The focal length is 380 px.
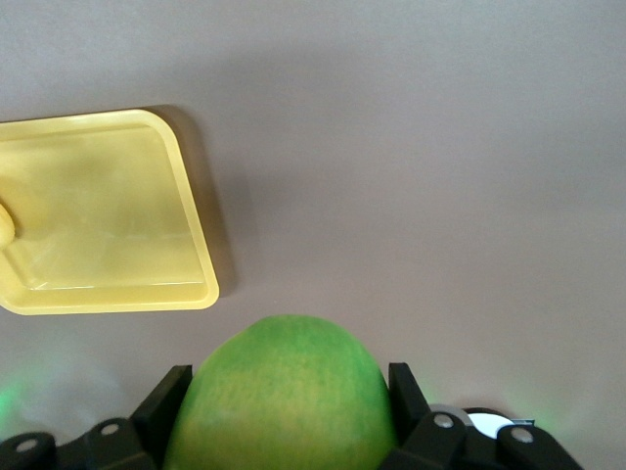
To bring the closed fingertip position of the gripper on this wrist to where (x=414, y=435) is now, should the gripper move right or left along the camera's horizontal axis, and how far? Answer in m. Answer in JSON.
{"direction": "right", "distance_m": 0.038}

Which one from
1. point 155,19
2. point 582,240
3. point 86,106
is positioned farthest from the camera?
point 582,240

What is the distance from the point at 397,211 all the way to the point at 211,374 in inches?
14.39

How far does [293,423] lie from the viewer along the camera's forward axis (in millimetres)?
98

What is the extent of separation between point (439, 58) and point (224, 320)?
438 mm

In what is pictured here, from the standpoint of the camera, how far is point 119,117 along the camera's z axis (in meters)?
0.381

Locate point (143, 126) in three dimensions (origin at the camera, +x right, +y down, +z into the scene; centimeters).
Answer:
(-18.7, -11.9, 40.8)

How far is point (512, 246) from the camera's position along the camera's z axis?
46.1 centimetres

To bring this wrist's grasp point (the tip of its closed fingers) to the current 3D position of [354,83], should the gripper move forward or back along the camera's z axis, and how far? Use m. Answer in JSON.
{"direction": "forward", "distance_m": 0.217}

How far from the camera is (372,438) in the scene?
104mm

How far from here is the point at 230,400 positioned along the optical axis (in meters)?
0.103

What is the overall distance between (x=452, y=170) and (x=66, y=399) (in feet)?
2.528

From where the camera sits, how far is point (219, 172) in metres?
0.439

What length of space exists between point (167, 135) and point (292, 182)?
14.2cm

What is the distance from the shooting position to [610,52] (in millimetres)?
350

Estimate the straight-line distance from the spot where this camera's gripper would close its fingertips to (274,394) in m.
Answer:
0.063

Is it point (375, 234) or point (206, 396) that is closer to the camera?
point (206, 396)

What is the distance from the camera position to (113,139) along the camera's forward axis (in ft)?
1.379

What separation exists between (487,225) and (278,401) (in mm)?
414

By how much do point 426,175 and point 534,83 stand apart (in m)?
0.134

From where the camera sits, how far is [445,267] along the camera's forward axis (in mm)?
484

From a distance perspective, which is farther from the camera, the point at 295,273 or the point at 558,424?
the point at 558,424

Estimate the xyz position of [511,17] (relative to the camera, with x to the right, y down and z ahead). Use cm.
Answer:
(17.9, -20.0, 34.2)

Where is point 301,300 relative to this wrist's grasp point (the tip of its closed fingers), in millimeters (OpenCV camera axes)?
(-8, 29, 364)

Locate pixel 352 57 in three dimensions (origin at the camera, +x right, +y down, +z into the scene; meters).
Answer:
(0.036, -0.175, 0.369)

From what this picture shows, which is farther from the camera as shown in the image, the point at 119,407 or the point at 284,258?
the point at 119,407

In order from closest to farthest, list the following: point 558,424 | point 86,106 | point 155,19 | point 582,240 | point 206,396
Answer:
point 206,396 → point 155,19 → point 86,106 → point 582,240 → point 558,424
